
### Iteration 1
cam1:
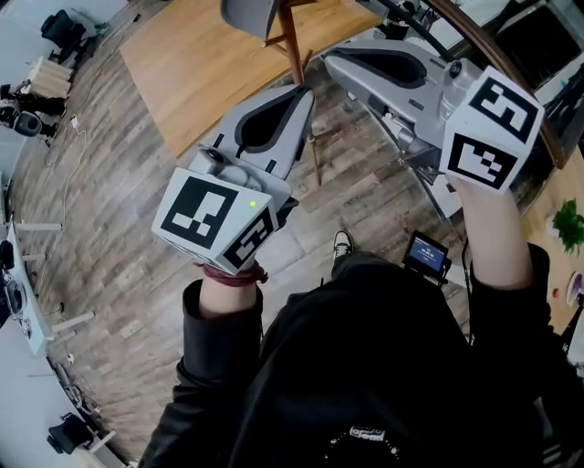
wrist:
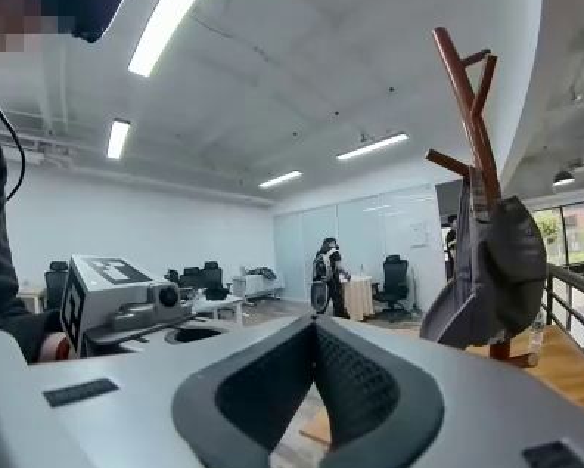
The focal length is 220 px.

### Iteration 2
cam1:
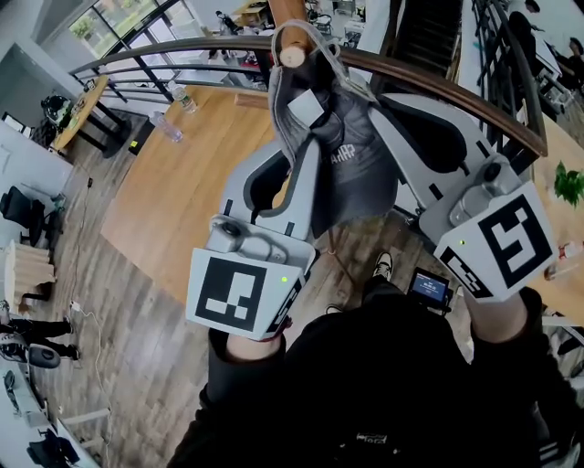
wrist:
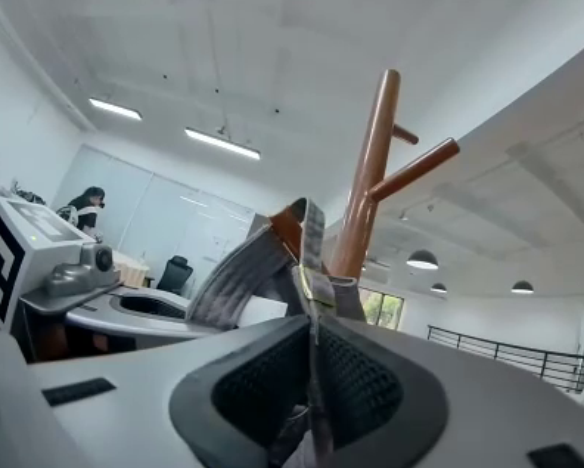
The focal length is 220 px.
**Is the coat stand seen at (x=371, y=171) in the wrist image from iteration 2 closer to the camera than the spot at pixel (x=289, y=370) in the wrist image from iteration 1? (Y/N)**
N

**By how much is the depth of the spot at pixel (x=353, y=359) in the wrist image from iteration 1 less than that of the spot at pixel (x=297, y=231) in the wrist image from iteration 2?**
7.3 centimeters

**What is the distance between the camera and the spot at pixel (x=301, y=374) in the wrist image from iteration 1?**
Approx. 9.7 centimeters

